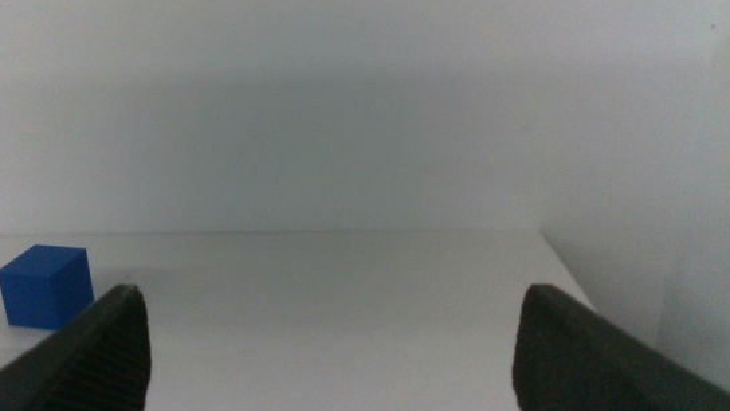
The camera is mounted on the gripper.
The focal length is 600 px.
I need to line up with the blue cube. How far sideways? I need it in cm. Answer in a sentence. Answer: The lateral move that lines the hand up with the blue cube is 20.6 cm left.
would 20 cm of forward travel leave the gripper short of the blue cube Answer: yes
